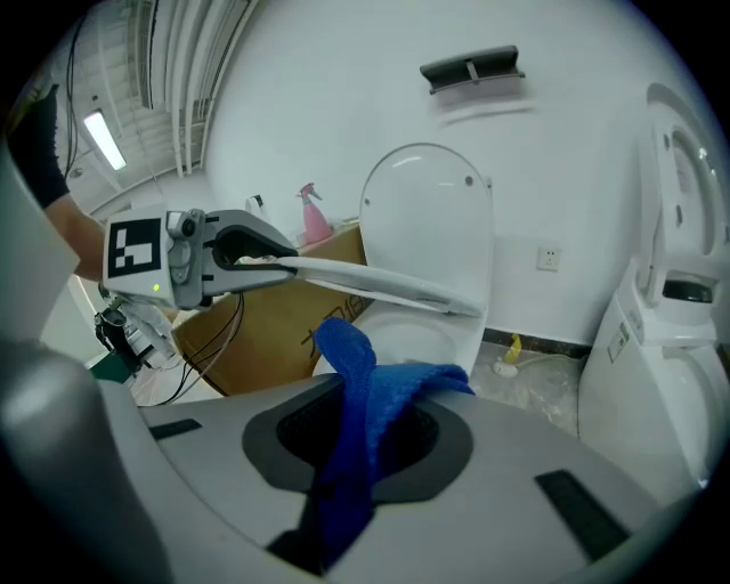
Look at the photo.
depth of the pink spray bottle at column 307, row 210
I need it in centimetres.
Around 56.6 centimeters.
Judging by depth only, is the spot at column 465, row 148 nearer to the viewer than the spot at column 494, row 365?
Yes.
distance camera the spot at column 519, row 253
I need it in centimetres.
Around 48.5 centimeters.
Identify the one closer to the camera: the spot at column 268, row 218 or the spot at column 517, row 221.
The spot at column 517, row 221.
Which of the spot at column 384, row 219 and the spot at column 386, row 305 is the camera farther from?
The spot at column 386, row 305.
